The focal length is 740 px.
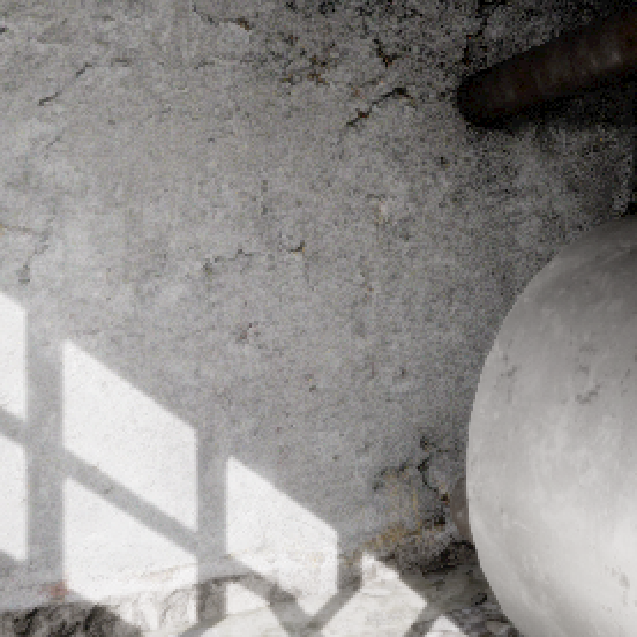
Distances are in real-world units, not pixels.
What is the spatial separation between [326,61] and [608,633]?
5.71 metres

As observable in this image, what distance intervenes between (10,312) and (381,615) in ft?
14.0

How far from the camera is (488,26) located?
7926mm

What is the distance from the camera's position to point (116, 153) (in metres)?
6.77

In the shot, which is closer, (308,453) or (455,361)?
(308,453)

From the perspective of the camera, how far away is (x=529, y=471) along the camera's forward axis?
430cm

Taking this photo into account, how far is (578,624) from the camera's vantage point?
160 inches

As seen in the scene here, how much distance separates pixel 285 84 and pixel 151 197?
1.69 m

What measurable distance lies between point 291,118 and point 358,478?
370 centimetres

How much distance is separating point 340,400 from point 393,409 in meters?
0.61

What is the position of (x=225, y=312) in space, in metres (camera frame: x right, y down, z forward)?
(-0.82, -0.07, 7.17)

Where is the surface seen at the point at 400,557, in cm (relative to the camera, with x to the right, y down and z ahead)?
(92, 254, 797)

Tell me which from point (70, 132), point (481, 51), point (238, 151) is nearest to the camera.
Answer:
point (70, 132)

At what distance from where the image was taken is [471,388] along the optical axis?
8143 millimetres

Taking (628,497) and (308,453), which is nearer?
(628,497)

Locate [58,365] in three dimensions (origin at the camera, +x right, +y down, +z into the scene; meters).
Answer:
(-2.13, 0.38, 6.74)

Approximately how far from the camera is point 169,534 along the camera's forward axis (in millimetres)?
7143

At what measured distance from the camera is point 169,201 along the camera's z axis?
6941 mm

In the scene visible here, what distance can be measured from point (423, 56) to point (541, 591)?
556 centimetres

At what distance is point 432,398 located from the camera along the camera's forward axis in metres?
7.98

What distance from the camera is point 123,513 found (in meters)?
7.00

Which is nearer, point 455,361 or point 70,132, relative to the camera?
point 70,132

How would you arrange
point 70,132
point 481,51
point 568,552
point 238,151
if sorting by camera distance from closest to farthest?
point 568,552, point 70,132, point 238,151, point 481,51
